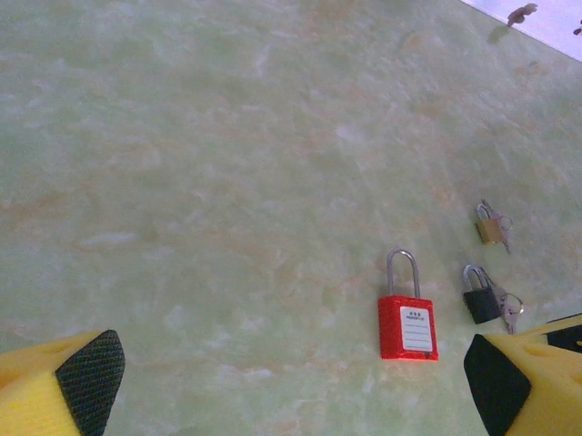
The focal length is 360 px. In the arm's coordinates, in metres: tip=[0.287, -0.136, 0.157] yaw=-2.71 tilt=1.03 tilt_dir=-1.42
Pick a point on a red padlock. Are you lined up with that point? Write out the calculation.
Red padlock: at (407, 325)
Going straight down, the gripper lands at: (193, 360)
Gap right in the image ≈ 0.147 m
Gap up in the image ≈ 0.029 m
Image right, in the arm's axes = (cos(yaw), sin(yaw)) = (cos(-2.71), sin(-2.71)) = (-0.908, -0.418)
Image up, in the arm's axes = (-sin(yaw), cos(yaw)) = (0.418, -0.908)
Move = gap right * image right + gap up * image up = 0.147 * (-0.908, -0.418) + 0.029 * (0.418, -0.908) = (-0.121, -0.088) m
Target = tip + move = (0.287, -0.136) + (-0.121, -0.088) = (0.166, -0.224) m
Distance to move = sqrt((-0.121)^2 + (-0.088)^2) = 0.150 m
Lined up (within 0.02 m)? 0.150 >= 0.02, so no
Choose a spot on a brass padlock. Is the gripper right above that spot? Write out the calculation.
Brass padlock: at (489, 225)
Going straight down, the gripper lands at: (193, 360)
Gap right in the image ≈ 0.274 m
Gap up in the image ≈ 0.139 m
Image right, in the arm's axes = (cos(yaw), sin(yaw)) = (cos(-2.71), sin(-2.71)) = (-0.908, -0.418)
Image up, in the arm's axes = (-sin(yaw), cos(yaw)) = (0.418, -0.908)
Move = gap right * image right + gap up * image up = 0.274 * (-0.908, -0.418) + 0.139 * (0.418, -0.908) = (-0.191, -0.241) m
Target = tip + move = (0.287, -0.136) + (-0.191, -0.241) = (0.096, -0.377) m
Distance to move = sqrt((-0.191)^2 + (-0.241)^2) = 0.308 m
Lined up (within 0.02 m)? 0.308 >= 0.02, so no
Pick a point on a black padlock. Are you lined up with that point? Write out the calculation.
Black padlock: at (480, 304)
Going straight down, the gripper lands at: (193, 360)
Gap right in the image ≈ 0.238 m
Gap up in the image ≈ 0.056 m
Image right, in the arm's axes = (cos(yaw), sin(yaw)) = (cos(-2.71), sin(-2.71)) = (-0.908, -0.418)
Image up, in the arm's axes = (-sin(yaw), cos(yaw)) = (0.418, -0.908)
Move = gap right * image right + gap up * image up = 0.238 * (-0.908, -0.418) + 0.056 * (0.418, -0.908) = (-0.193, -0.150) m
Target = tip + move = (0.287, -0.136) + (-0.193, -0.150) = (0.094, -0.286) m
Distance to move = sqrt((-0.193)^2 + (-0.150)^2) = 0.244 m
Lined up (within 0.02 m)? 0.244 >= 0.02, so no
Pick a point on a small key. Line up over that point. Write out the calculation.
Small key: at (512, 312)
Going straight down, the gripper lands at: (193, 360)
Gap right in the image ≈ 0.290 m
Gap up in the image ≈ 0.056 m
Image right, in the arm's axes = (cos(yaw), sin(yaw)) = (cos(-2.71), sin(-2.71)) = (-0.908, -0.418)
Image up, in the arm's axes = (-sin(yaw), cos(yaw)) = (0.418, -0.908)
Move = gap right * image right + gap up * image up = 0.290 * (-0.908, -0.418) + 0.056 * (0.418, -0.908) = (-0.240, -0.172) m
Target = tip + move = (0.287, -0.136) + (-0.240, -0.172) = (0.047, -0.308) m
Distance to move = sqrt((-0.240)^2 + (-0.172)^2) = 0.295 m
Lined up to begin with (within 0.02 m)? 0.295 >= 0.02, so no
